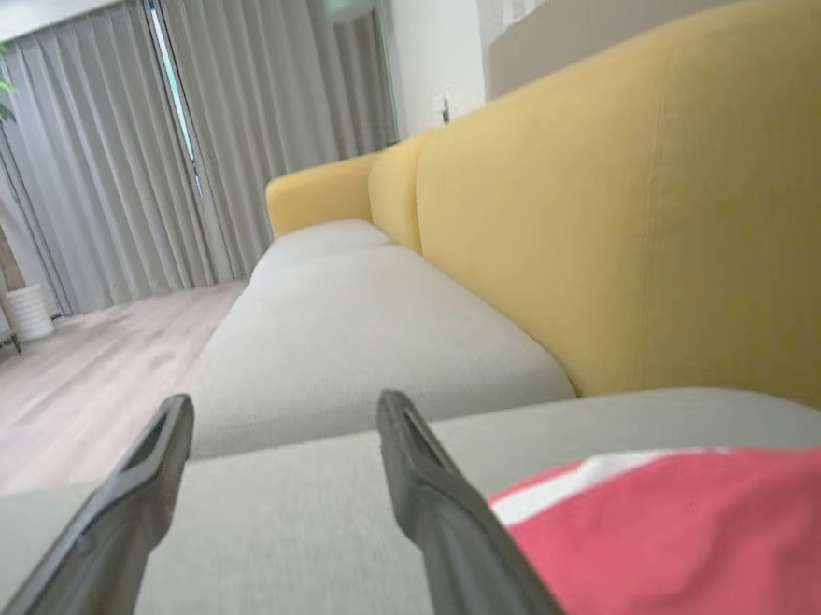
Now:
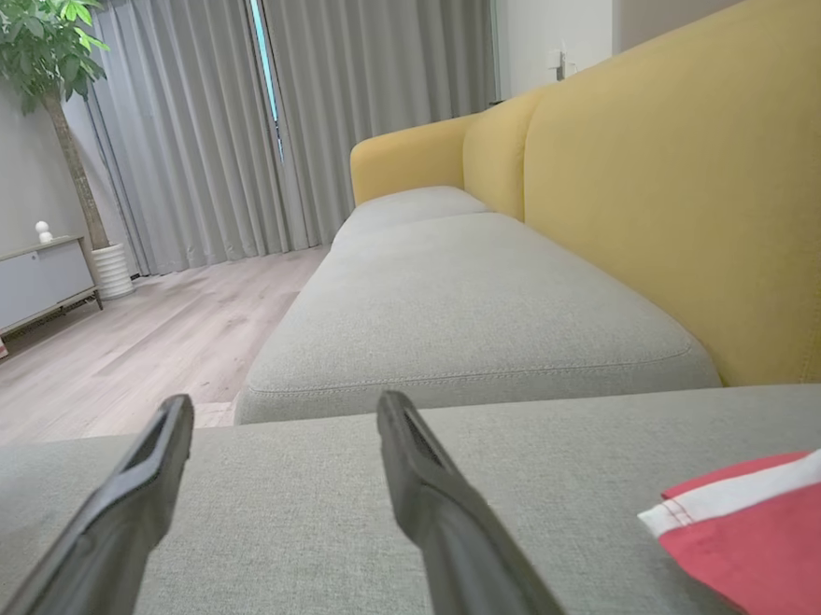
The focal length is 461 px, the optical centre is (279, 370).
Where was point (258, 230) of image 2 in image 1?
[181, 265]
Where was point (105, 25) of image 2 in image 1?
[12, 68]
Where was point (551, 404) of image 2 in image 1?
hidden
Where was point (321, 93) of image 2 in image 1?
[235, 133]
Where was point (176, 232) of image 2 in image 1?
[98, 270]
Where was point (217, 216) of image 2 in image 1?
[139, 253]
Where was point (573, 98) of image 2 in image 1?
[450, 143]
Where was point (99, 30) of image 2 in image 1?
[6, 72]
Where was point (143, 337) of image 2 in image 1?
[65, 380]
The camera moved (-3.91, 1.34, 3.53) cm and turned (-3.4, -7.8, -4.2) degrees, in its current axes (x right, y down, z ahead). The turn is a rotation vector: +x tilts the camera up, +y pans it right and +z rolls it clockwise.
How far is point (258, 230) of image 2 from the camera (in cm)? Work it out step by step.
In image 1: (181, 265)
Lens distortion: small
Without the rotation = (181, 265) rotated by (3.4, 7.8, 4.2) degrees = (253, 233)
Parallax in x = 253 − 258 = -5 px, too small to triangulate
Depth by eye ≈ 367.5 cm
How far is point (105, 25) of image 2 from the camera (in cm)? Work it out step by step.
In image 1: (12, 68)
Lens distortion: too large to triangulate
Depth by eye ≈ 330.1 cm
